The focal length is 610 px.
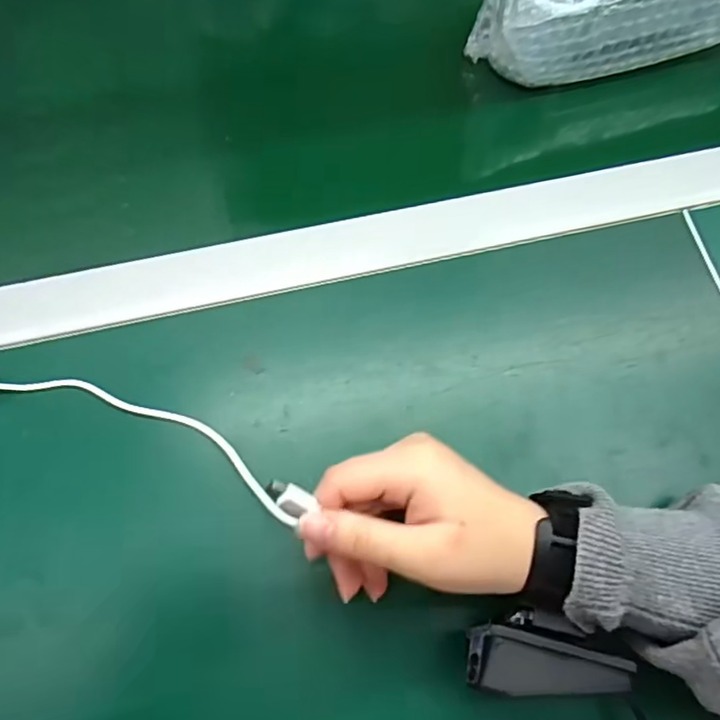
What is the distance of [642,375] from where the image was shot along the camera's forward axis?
1.154ft

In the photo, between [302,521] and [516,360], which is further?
[516,360]

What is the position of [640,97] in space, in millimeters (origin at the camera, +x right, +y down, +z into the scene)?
(210, -197, 472)

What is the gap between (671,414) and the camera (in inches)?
13.59

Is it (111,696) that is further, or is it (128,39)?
(128,39)

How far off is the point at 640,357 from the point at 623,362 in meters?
0.010

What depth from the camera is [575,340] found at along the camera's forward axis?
0.360 metres

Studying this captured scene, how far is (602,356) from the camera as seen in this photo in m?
0.354

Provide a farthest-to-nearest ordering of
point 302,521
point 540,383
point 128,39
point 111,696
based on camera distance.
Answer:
point 128,39 → point 111,696 → point 540,383 → point 302,521

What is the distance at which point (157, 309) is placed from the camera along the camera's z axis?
0.358 meters

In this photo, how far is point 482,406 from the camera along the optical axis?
34.0 centimetres

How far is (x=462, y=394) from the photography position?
1.121 feet

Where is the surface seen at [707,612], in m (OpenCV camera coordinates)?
(0.147, 0.107, 0.254)

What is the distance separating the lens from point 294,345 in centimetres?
36.0

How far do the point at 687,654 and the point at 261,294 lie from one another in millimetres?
280

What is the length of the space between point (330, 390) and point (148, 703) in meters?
0.286

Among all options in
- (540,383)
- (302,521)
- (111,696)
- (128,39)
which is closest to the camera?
(302,521)

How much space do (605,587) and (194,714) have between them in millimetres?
342

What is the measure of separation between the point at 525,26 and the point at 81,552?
460 millimetres

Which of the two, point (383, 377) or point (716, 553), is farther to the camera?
point (383, 377)

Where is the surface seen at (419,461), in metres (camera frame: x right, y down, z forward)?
(0.026, 0.044, 0.261)

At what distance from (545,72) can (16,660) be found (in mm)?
527

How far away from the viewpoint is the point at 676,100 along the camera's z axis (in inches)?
18.82
